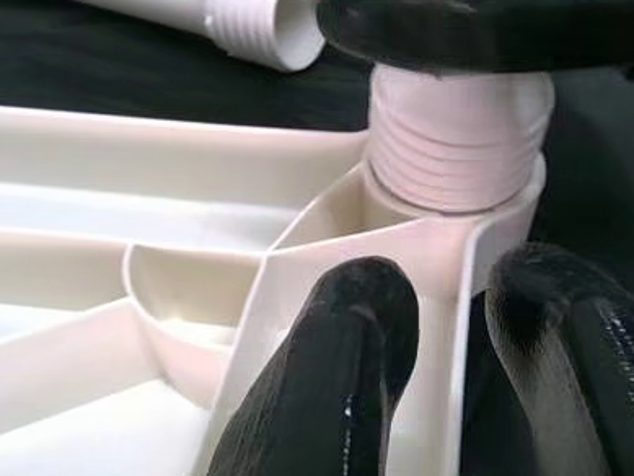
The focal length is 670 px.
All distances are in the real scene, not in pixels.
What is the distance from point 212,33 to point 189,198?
0.082 metres

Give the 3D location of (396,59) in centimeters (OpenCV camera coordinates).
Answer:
(1.4, -3.2, 11.5)

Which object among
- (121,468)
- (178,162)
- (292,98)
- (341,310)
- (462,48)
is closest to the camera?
(341,310)

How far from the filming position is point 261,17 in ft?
0.783

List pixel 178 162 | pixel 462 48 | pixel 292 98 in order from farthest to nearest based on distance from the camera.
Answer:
pixel 292 98, pixel 178 162, pixel 462 48

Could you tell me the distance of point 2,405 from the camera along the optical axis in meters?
0.158

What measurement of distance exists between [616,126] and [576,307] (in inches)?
7.94

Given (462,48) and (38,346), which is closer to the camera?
(462,48)

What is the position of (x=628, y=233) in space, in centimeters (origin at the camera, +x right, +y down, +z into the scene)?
(10.4, -0.1, 21.0)

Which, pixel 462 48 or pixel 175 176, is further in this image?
pixel 175 176

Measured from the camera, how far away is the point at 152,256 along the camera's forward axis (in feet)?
0.548

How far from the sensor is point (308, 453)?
0.060m

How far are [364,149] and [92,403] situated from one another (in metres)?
0.094

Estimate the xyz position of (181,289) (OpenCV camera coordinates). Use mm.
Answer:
(-35, 13, 173)

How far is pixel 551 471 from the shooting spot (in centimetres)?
7.1

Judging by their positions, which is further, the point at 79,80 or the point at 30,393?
the point at 79,80

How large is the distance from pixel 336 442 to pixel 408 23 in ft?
0.244

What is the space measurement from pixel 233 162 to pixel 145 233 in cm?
3.4

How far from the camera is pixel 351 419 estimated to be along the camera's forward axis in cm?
6.3

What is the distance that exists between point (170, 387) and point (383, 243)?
0.206 feet

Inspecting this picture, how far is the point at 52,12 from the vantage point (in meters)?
0.304

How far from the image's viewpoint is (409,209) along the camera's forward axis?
0.550 ft

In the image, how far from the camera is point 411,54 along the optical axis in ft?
0.369
